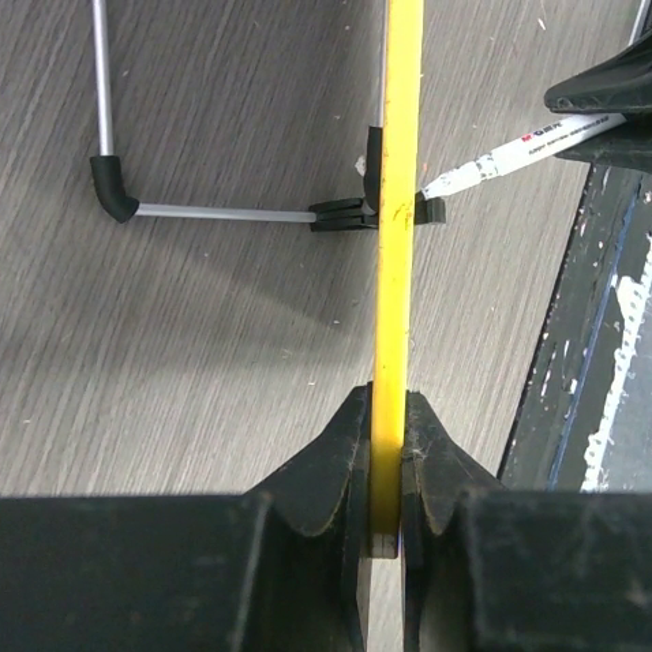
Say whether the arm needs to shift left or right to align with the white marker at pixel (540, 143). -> right
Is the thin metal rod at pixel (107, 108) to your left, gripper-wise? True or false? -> true
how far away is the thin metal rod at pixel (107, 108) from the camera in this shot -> 0.229 m
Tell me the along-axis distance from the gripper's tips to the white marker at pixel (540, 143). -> 0.103 m
